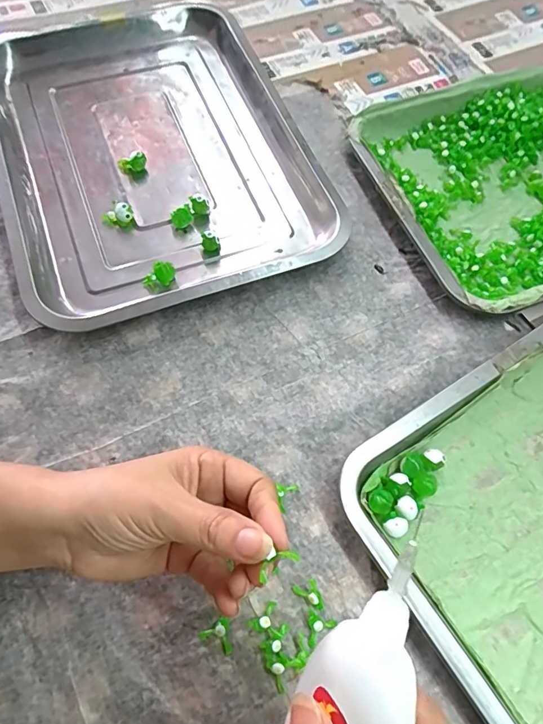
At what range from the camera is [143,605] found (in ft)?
0.857

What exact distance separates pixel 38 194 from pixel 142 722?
0.396 m

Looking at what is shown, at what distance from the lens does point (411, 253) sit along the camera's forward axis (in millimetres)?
397

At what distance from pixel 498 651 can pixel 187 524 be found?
0.694 feet

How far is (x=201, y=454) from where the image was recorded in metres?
0.229

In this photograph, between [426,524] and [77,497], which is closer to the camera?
[77,497]

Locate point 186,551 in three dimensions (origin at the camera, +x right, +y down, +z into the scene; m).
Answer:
(-0.045, 0.100, 0.232)

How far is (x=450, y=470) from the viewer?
31.1 centimetres

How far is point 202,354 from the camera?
1.113 feet

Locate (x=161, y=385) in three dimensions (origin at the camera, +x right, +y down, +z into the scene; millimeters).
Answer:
(-80, 17, 325)

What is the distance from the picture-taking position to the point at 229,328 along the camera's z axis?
350 millimetres

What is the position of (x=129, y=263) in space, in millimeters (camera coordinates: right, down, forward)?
(-117, -80, 369)

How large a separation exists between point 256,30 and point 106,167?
253 millimetres

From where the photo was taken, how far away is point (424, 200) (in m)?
0.405

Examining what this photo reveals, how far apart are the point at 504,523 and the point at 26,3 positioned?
69.0 cm

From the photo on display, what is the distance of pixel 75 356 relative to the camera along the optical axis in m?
0.329

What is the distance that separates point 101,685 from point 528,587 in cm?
26.3

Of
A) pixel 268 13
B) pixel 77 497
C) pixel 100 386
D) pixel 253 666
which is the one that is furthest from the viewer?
pixel 268 13

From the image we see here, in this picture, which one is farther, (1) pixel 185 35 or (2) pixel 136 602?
(1) pixel 185 35

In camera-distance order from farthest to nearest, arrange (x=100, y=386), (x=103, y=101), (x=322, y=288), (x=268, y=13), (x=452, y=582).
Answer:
(x=268, y=13)
(x=103, y=101)
(x=322, y=288)
(x=100, y=386)
(x=452, y=582)

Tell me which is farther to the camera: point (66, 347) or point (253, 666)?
point (66, 347)

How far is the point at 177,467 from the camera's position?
22.2 centimetres

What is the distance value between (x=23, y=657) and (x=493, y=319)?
15.67 inches
